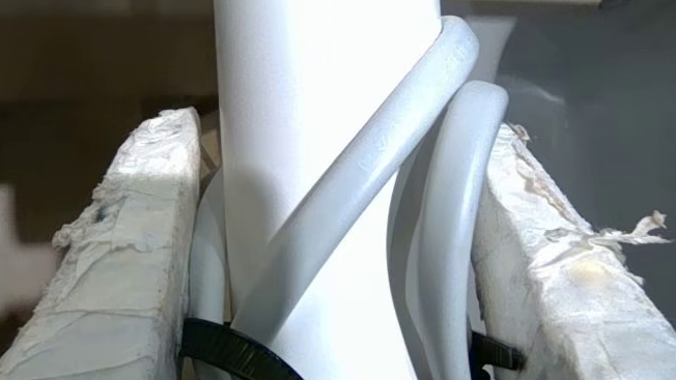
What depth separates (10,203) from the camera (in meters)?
0.724

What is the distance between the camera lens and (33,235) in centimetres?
73.4

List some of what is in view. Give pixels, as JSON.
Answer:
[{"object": "hair dryer", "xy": [322, 107]}]

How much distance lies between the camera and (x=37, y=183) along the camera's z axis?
741mm

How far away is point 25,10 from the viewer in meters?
0.262
